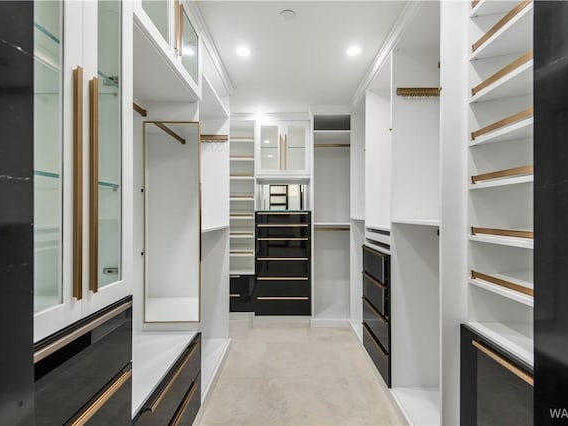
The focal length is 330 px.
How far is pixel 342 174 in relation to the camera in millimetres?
4351

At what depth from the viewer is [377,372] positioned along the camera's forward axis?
271 centimetres

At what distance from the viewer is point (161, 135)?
2.13 meters

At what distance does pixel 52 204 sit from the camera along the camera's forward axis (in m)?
0.84

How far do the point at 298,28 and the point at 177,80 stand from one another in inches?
38.9

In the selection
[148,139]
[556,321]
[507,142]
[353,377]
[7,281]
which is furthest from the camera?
[353,377]

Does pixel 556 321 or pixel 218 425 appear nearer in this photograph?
pixel 556 321

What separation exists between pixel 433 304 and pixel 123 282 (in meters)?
2.10

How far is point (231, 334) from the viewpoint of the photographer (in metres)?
3.74

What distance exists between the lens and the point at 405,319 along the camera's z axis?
2.39 m

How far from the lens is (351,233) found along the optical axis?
3927 mm

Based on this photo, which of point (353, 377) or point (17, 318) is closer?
point (17, 318)

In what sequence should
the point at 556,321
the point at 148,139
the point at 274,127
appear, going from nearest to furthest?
the point at 556,321 < the point at 148,139 < the point at 274,127

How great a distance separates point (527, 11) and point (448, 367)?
4.86 ft

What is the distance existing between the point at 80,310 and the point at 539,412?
1.32 m

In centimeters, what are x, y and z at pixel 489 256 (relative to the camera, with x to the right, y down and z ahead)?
(92, 19, 149)

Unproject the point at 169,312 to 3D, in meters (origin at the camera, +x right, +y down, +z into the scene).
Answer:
(-0.72, 0.63, 2.12)

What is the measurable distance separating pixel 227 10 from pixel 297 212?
2.35 meters

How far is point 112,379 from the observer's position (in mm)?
1074

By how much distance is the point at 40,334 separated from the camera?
0.76 metres

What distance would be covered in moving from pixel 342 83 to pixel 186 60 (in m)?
1.83

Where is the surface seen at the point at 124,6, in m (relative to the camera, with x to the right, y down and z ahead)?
(-0.55, -0.71, 1.16)

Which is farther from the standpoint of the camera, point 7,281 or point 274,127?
point 274,127
